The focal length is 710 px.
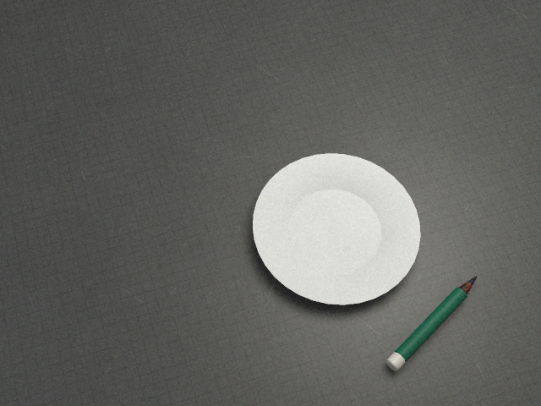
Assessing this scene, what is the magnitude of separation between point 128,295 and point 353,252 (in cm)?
20.4

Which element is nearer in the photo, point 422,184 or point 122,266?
point 122,266

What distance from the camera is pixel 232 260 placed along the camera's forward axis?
638mm

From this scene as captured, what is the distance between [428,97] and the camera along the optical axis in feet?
2.381

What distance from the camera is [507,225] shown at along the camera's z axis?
662 millimetres

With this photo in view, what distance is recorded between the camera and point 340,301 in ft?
1.994

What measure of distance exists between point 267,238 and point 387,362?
148 millimetres

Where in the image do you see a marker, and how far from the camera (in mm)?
(429, 326), 603 mm

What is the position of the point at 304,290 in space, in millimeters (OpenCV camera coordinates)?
(30, 76, 612)

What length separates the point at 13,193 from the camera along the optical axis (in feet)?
2.174

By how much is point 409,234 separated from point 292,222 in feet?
0.348

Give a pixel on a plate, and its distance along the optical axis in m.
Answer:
(336,228), 0.651 m

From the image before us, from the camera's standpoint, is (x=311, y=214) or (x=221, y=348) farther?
(x=311, y=214)

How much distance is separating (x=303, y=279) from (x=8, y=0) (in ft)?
1.506

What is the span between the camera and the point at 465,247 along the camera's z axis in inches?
25.61

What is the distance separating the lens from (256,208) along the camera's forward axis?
2.121 ft

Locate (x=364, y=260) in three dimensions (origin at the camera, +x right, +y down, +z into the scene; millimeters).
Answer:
(84, 51, 637)

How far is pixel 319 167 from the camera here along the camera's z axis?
0.671 metres

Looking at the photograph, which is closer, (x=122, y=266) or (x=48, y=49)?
(x=122, y=266)
